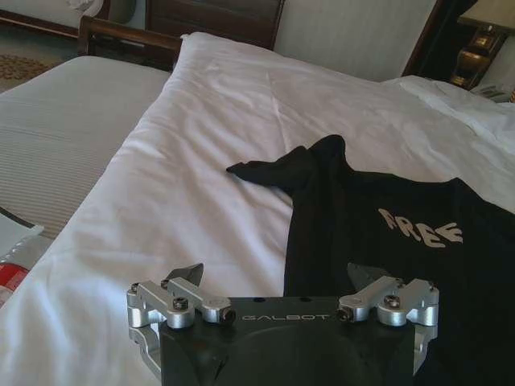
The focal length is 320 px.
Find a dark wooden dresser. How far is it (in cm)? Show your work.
Pixel: (242, 20)
Opposite edges: (146, 24), (278, 24)
Size in pixels = 278 − 146 = 132 px
True size ≈ 115.2 cm
Distance from the camera = focal length × true size / size in pixels = 320 × 115.2 / 132 = 279.3 cm
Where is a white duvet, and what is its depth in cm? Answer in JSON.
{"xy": [165, 209], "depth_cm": 40.2}
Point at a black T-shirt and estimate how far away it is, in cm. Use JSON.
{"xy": [435, 232], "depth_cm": 51.3}
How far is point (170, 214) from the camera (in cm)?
39.8
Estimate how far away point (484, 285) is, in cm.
40.9
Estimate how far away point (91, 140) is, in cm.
83.4
